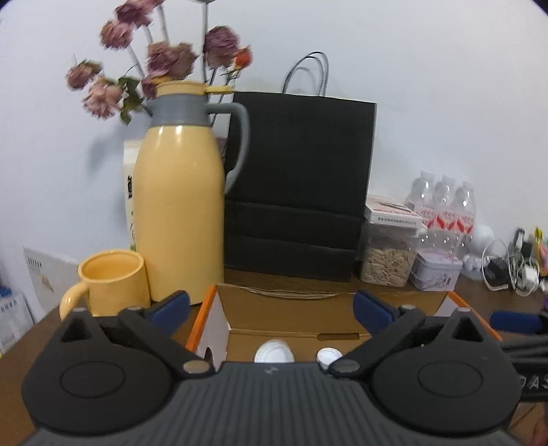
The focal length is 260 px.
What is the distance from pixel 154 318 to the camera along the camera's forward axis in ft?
0.328

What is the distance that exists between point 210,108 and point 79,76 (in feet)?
1.095

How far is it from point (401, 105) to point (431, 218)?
0.258 metres

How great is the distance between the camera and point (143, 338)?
0.227 feet

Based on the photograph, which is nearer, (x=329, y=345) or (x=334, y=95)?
(x=329, y=345)

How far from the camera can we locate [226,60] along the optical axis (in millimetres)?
324

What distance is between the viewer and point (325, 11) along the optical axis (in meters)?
0.414

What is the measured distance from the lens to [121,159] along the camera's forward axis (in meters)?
0.568

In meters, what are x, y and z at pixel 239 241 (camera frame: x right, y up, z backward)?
(-0.061, -0.023, -0.473)

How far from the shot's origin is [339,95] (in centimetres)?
47.9

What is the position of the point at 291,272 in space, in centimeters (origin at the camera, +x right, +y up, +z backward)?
(3.6, -8.2, -47.5)

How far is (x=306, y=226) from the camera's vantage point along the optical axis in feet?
1.482

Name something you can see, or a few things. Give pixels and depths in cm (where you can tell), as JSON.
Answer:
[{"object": "yellow flask", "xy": [180, 220], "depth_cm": 31.6}, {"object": "black paper bag", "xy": [298, 185], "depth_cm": 43.8}, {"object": "white ribbed disc", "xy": [274, 352]}, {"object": "small white cap", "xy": [328, 355], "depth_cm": 26.4}, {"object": "open cardboard box", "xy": [295, 316], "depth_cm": 30.3}]

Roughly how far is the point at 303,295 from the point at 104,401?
0.269 meters

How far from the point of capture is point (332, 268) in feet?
1.514

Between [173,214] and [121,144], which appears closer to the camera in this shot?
[173,214]

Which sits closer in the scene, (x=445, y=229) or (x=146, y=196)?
(x=146, y=196)

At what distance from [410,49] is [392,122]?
202 mm
